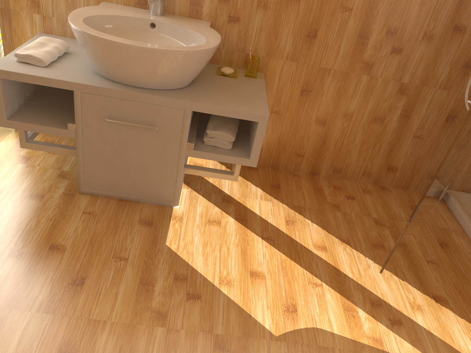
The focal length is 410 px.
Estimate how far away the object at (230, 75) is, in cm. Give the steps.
Endpoints: (217, 70), (237, 74)
Real span: about 10.2 cm
Apparent span = sqrt((237 - 217)^2 + (74 - 70)^2) = 20 px
Depth = focal length * real span / apparent span = 410 * 10.2 / 20 = 209.1 cm
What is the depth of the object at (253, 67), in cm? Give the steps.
Endpoints: (253, 55), (250, 77)
Real span: about 11.1 cm
Apparent span = sqrt((253 - 250)^2 + (77 - 55)^2) = 22 px
Depth = focal length * real span / apparent span = 410 * 11.1 / 22 = 206.9 cm
